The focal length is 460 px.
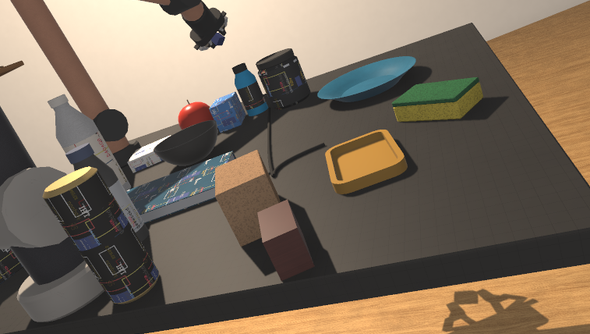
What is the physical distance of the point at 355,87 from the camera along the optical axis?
857 millimetres

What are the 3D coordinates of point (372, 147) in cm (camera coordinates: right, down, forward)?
(9.5, -2.5, 57.2)

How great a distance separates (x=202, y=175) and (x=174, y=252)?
0.609 feet

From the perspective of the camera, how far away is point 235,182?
1.531 ft

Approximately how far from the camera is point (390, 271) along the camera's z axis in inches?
14.11

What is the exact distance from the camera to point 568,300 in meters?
1.119

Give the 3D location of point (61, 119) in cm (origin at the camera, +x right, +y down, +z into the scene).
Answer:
(-39.0, -7.9, 77.3)

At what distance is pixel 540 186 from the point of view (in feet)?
1.223

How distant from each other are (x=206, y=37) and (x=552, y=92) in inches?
69.85

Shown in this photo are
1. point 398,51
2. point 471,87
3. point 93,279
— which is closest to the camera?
point 93,279

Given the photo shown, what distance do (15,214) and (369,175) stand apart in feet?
1.154

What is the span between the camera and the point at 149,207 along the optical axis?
0.653 m

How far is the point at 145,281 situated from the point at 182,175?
28.9 centimetres

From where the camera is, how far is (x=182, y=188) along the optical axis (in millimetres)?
674

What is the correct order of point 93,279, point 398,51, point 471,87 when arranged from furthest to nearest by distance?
point 398,51, point 471,87, point 93,279

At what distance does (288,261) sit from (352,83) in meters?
0.555

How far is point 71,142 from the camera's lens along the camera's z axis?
0.775 m

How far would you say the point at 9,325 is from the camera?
52.1 centimetres

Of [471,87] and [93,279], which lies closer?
[93,279]

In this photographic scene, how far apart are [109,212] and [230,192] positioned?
0.376 ft

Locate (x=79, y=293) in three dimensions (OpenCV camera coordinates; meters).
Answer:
(-0.226, 0.132, 0.485)

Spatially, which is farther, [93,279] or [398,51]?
[398,51]
